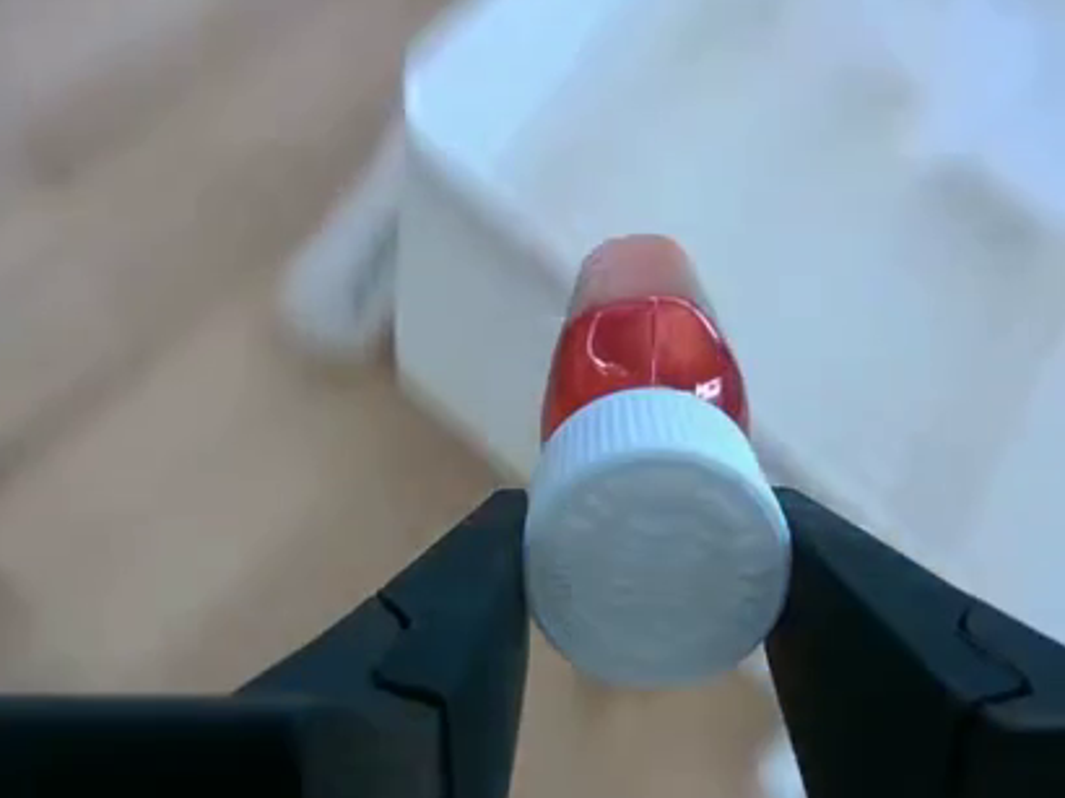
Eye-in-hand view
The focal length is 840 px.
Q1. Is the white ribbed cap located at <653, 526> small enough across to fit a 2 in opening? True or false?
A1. true

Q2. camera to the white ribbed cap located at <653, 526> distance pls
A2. 8.8 cm or so.

